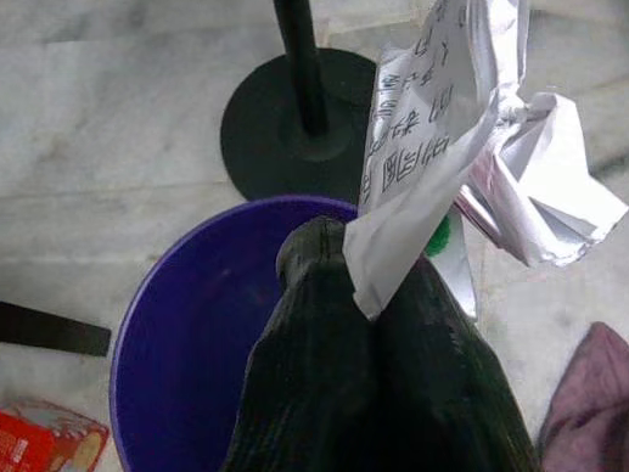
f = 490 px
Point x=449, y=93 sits 3.3 inches from the camera.
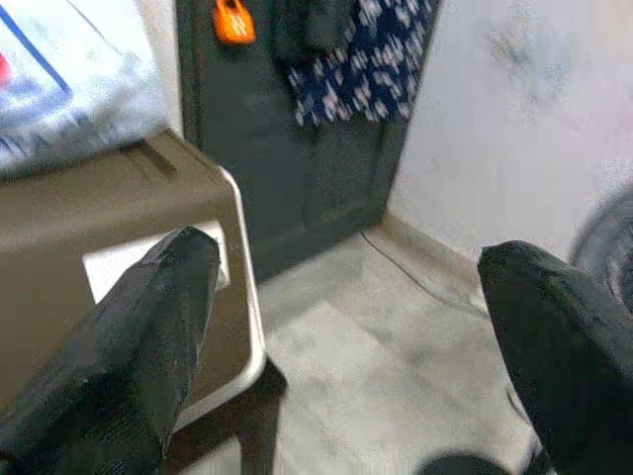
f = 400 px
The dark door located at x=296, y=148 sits 41.1 inches from the camera.
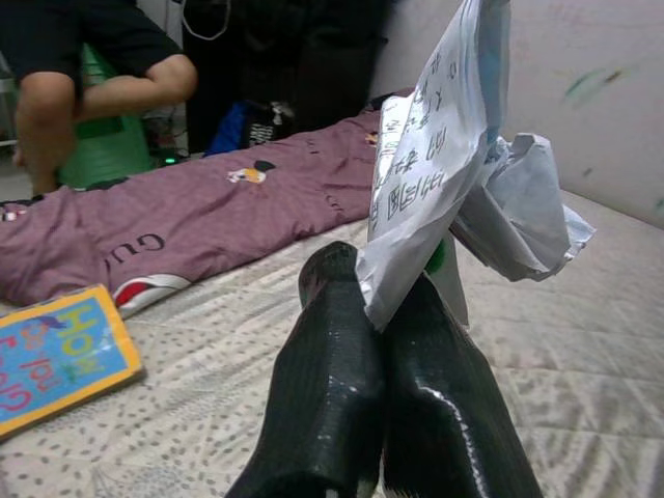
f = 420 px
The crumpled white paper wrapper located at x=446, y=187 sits 2.6 inches from the camera.
